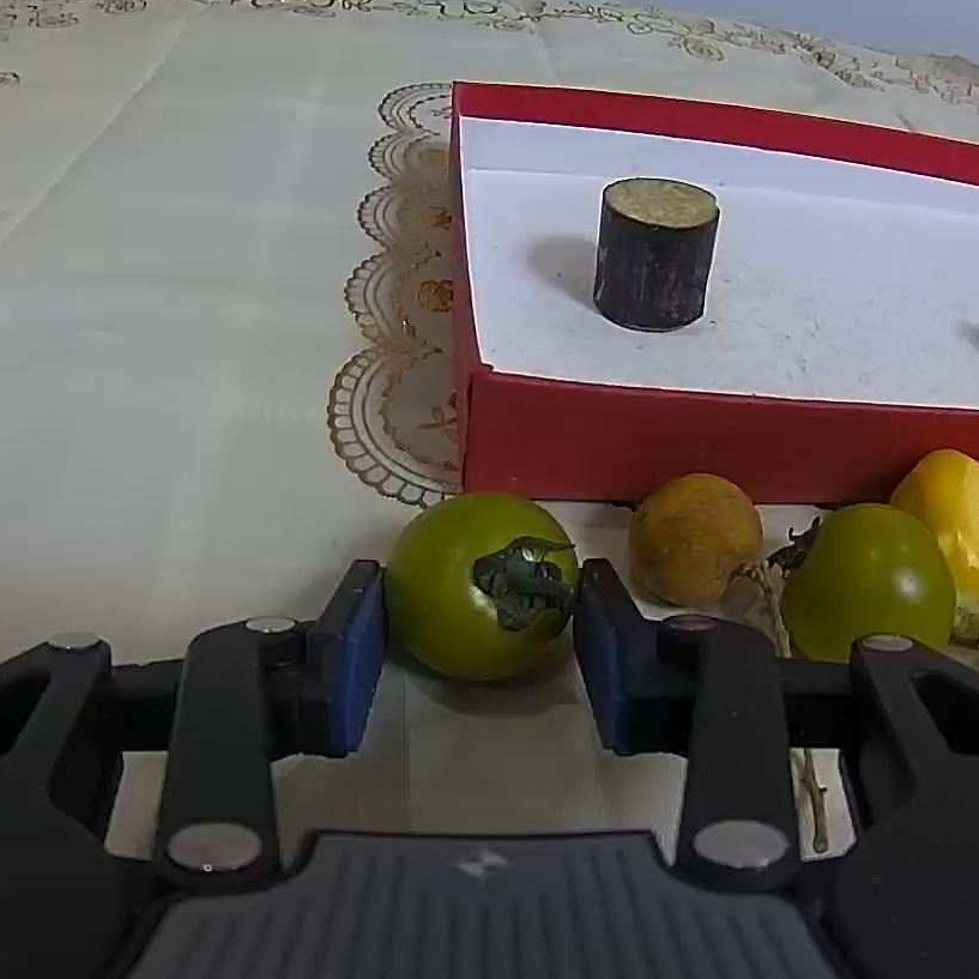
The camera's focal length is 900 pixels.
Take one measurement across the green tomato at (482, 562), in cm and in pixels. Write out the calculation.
Physical span ~ 3.2 cm
Edges: (482, 493), (482, 683)
Apparent span = 683 - 493 = 190 px
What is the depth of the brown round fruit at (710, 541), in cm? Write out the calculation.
Physical span ~ 2.7 cm
Edges: (629, 541), (763, 541)
Apparent span = 763 - 629 = 134 px
Depth = focal length * physical span / apparent span = 900 * 2.7 / 134 = 18.1 cm
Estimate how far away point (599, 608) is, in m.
0.12
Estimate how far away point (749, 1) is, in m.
1.10
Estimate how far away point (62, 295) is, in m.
0.24
